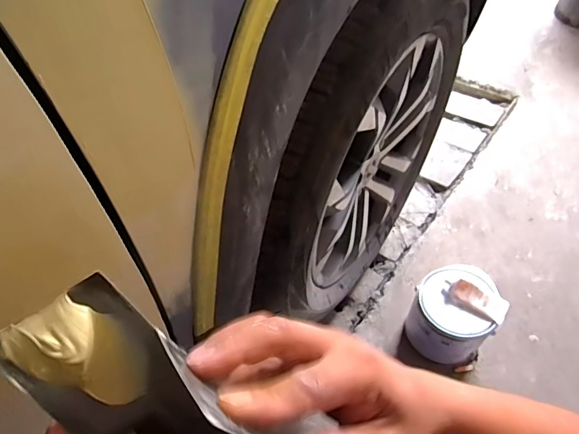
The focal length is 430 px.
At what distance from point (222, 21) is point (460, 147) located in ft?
4.07

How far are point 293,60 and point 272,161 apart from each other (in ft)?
0.31

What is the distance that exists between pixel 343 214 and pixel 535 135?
37.47 inches

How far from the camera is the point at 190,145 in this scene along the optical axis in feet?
1.06

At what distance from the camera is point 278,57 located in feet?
1.13

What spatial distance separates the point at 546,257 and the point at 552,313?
0.530 feet

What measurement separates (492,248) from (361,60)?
0.80 metres

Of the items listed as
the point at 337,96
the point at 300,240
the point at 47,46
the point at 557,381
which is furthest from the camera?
the point at 557,381

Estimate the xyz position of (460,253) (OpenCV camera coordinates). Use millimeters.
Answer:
(435, 95, 1143)

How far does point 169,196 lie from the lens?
1.090ft

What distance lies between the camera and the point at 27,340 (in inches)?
7.79

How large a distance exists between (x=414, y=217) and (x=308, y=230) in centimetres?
70.7

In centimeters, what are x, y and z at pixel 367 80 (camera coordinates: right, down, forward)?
(9.7, -17.3, 56.9)

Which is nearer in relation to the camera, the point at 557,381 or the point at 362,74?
the point at 362,74

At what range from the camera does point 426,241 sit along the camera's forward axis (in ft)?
3.84

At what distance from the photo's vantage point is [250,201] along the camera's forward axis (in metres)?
0.41

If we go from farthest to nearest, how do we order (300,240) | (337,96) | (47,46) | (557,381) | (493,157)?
(493,157)
(557,381)
(300,240)
(337,96)
(47,46)

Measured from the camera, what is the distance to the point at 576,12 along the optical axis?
1.77m

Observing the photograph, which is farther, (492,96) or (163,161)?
(492,96)

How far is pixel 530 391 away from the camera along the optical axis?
92.0 cm

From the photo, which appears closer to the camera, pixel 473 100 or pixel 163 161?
pixel 163 161

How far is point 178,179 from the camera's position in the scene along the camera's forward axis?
333mm

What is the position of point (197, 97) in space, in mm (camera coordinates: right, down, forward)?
(-66, -85, 307)
